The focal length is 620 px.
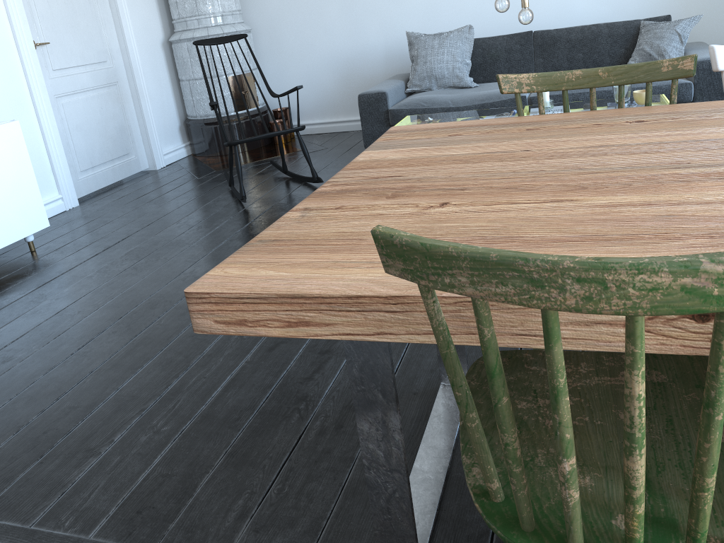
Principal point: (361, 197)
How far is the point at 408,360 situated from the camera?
1.90 metres

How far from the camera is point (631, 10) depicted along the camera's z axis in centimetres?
475

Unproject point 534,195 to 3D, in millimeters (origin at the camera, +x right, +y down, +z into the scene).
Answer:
(273, -3, 988)

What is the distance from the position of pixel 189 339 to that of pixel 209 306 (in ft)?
5.08

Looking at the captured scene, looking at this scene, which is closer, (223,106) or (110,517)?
(110,517)

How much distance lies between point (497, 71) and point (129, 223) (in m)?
2.86

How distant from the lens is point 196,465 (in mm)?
1569

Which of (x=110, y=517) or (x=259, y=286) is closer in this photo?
(x=259, y=286)

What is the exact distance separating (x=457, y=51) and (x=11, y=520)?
13.0ft

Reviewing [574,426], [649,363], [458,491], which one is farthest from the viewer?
[458,491]

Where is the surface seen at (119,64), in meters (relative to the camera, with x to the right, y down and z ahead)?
(-1.95, -1.07, 5.01)

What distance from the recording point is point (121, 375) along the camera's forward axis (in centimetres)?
205

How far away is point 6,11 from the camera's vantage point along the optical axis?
13.0 ft

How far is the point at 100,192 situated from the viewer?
4.74 meters

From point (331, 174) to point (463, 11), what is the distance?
1929mm

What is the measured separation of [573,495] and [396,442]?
1.67ft

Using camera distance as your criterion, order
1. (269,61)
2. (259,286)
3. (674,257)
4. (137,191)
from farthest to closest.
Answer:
(269,61) → (137,191) → (259,286) → (674,257)

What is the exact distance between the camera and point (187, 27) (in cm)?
526

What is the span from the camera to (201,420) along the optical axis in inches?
68.9

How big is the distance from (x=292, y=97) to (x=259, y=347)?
13.2 ft

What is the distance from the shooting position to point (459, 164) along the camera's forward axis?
124 centimetres

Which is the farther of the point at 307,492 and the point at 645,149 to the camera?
the point at 307,492

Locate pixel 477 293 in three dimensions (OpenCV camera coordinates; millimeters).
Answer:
(104, 86, 558)
